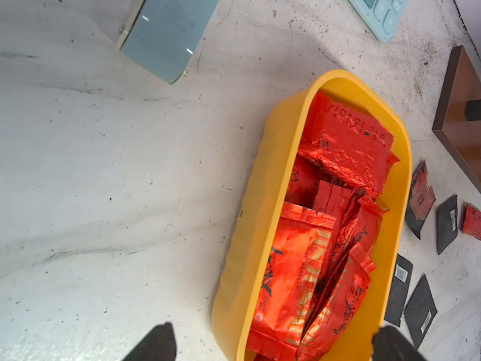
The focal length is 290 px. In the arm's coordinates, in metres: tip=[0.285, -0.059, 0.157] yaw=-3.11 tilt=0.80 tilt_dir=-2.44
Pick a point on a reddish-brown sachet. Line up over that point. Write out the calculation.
Reddish-brown sachet: at (305, 226)
Where the gripper would land: (154, 253)
Error right in the image ≈ 0.089 m
Error up in the image ≈ 0.017 m
Image right, in the arm's axes = (cos(yaw), sin(yaw)) = (cos(-3.11), sin(-3.11)) = (-1.000, -0.032)
Image up, in the arm's axes = (-sin(yaw), cos(yaw)) = (0.032, -1.000)
Move = error right × image right + error up × image up = 0.089 × (-1.000, -0.032) + 0.017 × (0.032, -1.000) = (-0.088, -0.020) m
Target = tip + move = (0.285, -0.059) + (-0.088, -0.020) = (0.197, -0.079) m
Length of the move = √((-0.088)² + (-0.020)²) = 0.090 m
Lined up to begin with (within 0.02 m)? 0.090 ≥ 0.02, so no
